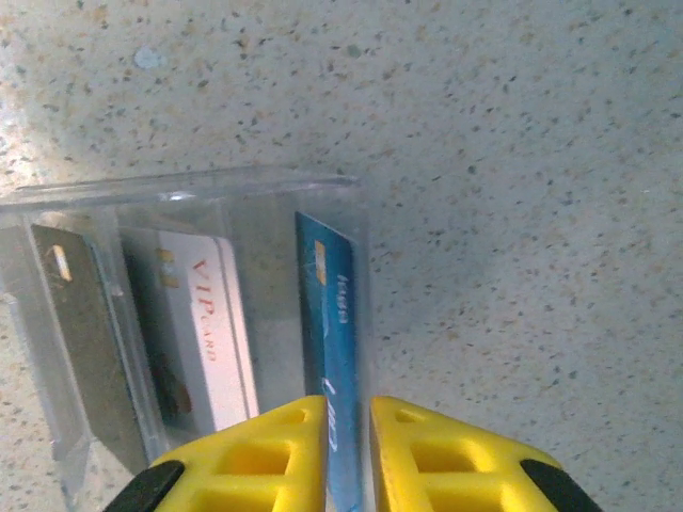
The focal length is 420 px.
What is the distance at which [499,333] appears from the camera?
0.18 metres

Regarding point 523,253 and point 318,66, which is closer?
point 318,66

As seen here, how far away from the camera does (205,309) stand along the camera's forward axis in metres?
0.11

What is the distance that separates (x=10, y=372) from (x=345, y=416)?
148 millimetres

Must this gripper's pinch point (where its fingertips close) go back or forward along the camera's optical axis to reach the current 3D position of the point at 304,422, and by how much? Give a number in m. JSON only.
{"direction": "back", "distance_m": 0.017}

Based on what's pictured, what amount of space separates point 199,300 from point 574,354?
168 millimetres

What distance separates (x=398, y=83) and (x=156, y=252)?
10.2 cm

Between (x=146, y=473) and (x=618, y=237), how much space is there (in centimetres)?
19.3

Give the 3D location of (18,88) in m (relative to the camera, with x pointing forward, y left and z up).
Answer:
(0.140, 0.109, 0.058)

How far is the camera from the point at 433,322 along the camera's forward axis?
0.18 metres

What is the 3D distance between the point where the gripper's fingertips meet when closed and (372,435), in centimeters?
1.4

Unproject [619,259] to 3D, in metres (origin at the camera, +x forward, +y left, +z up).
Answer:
(0.181, -0.121, 0.000)

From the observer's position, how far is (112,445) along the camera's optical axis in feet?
0.48

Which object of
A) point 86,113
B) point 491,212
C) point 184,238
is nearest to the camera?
point 184,238

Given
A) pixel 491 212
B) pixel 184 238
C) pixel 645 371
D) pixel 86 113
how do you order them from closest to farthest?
pixel 184 238
pixel 86 113
pixel 491 212
pixel 645 371

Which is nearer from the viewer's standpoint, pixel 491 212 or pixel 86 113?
pixel 86 113

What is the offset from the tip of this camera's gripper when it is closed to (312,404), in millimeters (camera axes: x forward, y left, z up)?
(-10, 8, 6)

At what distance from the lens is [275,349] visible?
17.4 centimetres

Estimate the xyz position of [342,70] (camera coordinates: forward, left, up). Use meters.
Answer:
(0.149, 0.000, 0.068)

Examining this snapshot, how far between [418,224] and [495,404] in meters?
0.10

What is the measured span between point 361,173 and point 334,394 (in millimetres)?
88

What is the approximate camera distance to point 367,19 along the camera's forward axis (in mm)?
145

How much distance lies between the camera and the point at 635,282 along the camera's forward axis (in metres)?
0.18

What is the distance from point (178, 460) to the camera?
63mm

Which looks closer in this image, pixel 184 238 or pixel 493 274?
pixel 184 238

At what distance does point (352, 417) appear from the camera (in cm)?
10.0

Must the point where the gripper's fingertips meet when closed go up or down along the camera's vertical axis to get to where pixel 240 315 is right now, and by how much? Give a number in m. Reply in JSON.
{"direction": "up", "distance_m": 0.021}
